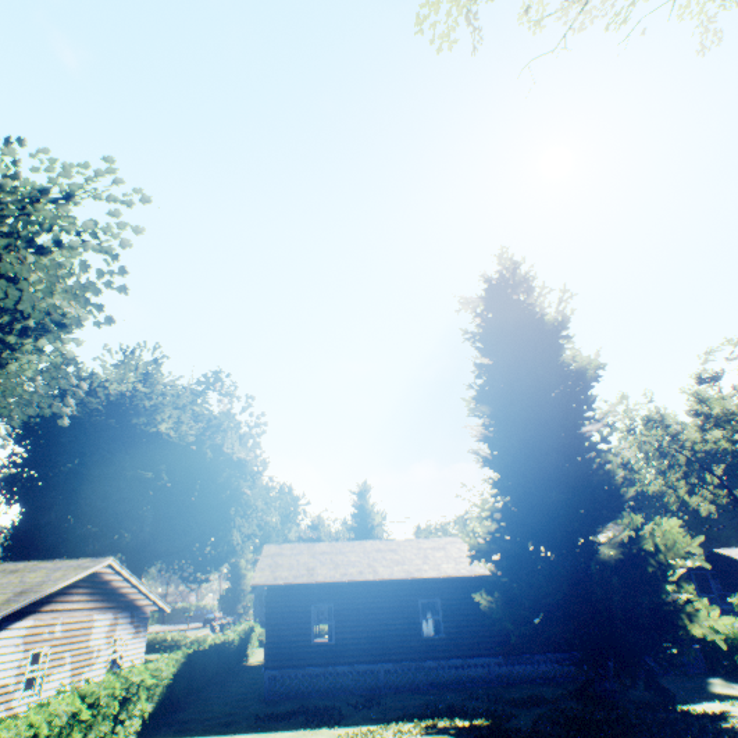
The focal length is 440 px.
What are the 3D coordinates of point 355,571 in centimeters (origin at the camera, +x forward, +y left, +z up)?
(2070, 70, -962)

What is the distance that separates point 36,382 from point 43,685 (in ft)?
42.8

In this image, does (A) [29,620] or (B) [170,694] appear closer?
(A) [29,620]

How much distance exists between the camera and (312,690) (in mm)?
18717

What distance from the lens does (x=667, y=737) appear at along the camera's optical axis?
12.7 metres

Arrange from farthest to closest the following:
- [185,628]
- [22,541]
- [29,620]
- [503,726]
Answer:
[185,628] → [22,541] → [29,620] → [503,726]

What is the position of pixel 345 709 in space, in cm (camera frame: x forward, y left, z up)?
(1653, 93, -1299)

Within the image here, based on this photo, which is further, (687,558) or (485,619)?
(485,619)

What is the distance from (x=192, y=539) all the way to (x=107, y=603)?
691 inches

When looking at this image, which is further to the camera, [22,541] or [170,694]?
[22,541]

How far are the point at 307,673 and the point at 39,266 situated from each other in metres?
18.8

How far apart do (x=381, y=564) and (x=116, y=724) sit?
12.2m

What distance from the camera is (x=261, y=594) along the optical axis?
6471 cm

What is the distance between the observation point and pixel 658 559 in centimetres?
1680

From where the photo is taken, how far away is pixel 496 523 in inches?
836

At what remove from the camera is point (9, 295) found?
40.5 ft

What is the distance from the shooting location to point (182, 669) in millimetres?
17791

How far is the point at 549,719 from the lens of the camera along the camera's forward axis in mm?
14645

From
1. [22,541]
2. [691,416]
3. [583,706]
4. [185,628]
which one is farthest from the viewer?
[185,628]

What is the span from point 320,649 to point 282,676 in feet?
6.22

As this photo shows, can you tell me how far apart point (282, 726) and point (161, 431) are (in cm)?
2170

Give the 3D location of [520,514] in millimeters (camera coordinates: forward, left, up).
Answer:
(19335, -6436, -6307)

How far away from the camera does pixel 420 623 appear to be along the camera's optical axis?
20.4 metres
